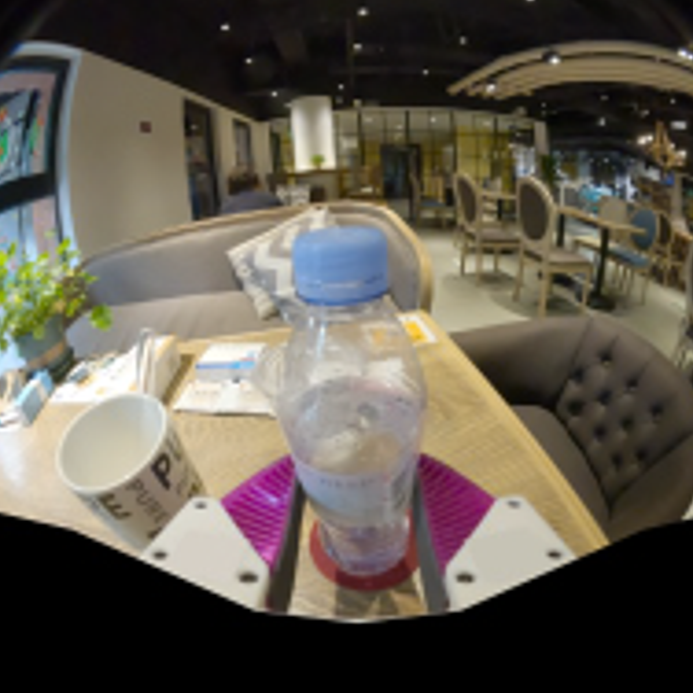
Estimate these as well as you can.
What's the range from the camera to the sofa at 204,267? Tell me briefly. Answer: About 132.5 centimeters from the camera.
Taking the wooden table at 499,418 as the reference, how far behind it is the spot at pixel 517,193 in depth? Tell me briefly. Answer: Looks like 155.9 centimeters.
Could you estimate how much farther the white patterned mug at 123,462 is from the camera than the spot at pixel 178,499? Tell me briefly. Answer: The white patterned mug at 123,462 is 2.7 centimeters farther back.
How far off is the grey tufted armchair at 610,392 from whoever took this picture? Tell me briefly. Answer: The grey tufted armchair at 610,392 sits about 49.5 centimeters away.
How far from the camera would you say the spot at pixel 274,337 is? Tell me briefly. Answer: It's about 51.8 centimeters away.
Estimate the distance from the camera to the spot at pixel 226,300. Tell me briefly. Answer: 123.8 centimeters, roughly.
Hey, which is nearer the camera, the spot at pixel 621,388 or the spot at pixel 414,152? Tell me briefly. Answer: That would be the spot at pixel 621,388.
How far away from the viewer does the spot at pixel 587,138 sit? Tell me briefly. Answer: About 387.7 centimeters.
